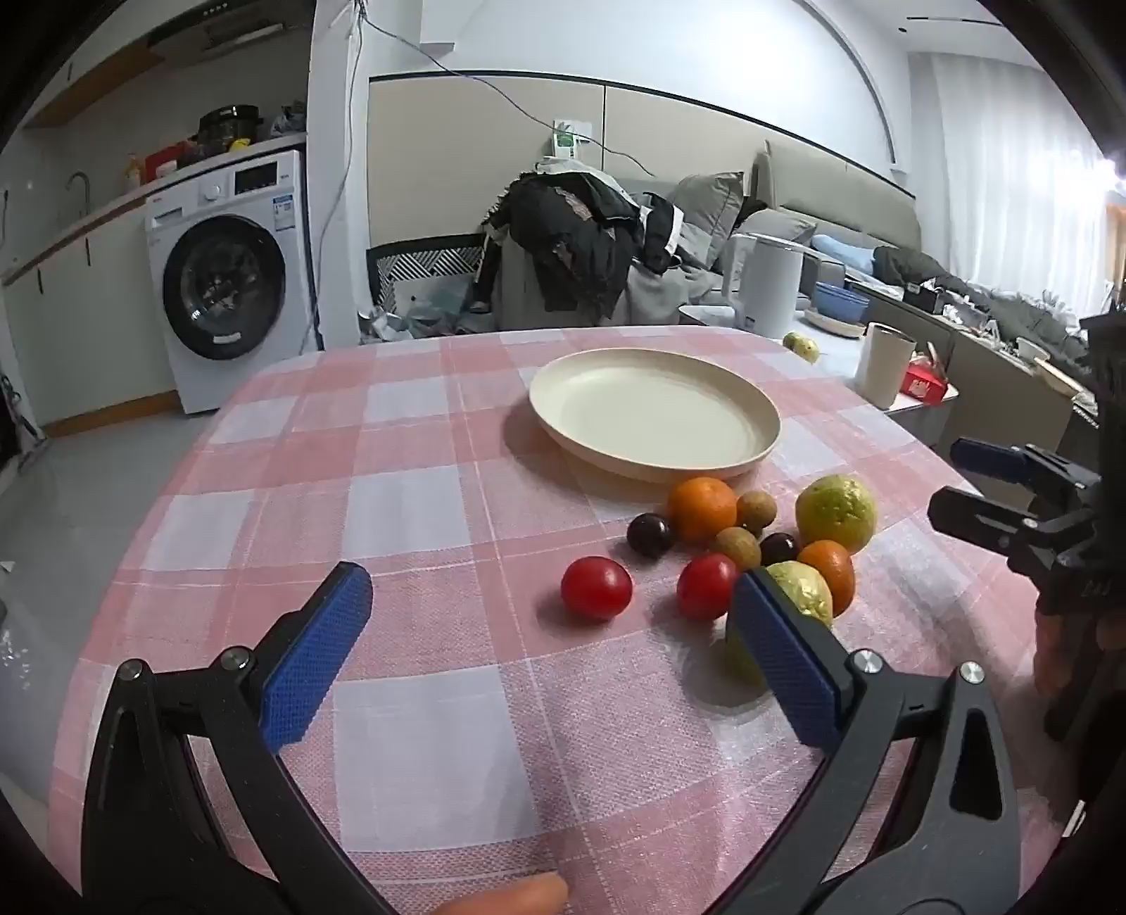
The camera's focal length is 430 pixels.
Exceeds 0.05 m in width: the cherry tomato near (x=596, y=589)? Yes or no?
Answer:
no
Give me the depth of the cherry tomato near (x=596, y=589). Answer in m. Use a full sentence.
Answer:
The cherry tomato near (x=596, y=589) has a depth from the camera of 0.189 m.
What distance separates the cream plate near (x=642, y=414) from the camera, in m? Use a full sentence.
Answer:
From the lens, the cream plate near (x=642, y=414) is about 0.358 m away.
